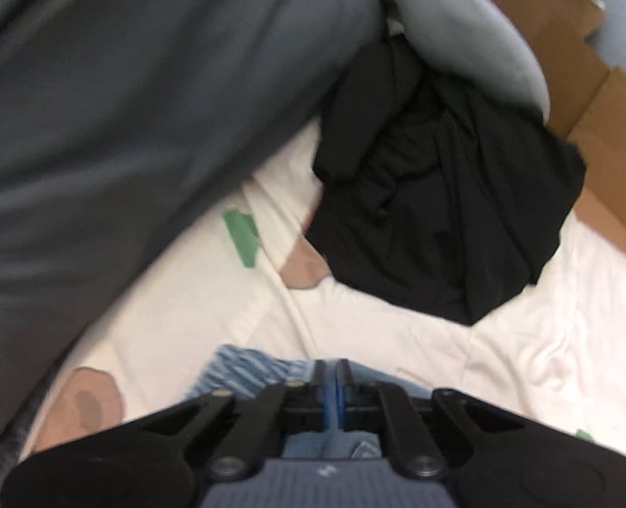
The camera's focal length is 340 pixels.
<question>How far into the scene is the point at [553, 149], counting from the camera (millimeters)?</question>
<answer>That's 225 mm.</answer>
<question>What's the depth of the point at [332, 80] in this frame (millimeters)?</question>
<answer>Its depth is about 251 mm.</answer>
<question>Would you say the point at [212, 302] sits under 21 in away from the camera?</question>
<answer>Yes.</answer>
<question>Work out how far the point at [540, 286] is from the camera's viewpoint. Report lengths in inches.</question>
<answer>I'd say 9.9 in.</answer>
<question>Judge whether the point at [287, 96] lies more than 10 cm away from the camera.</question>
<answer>Yes.</answer>
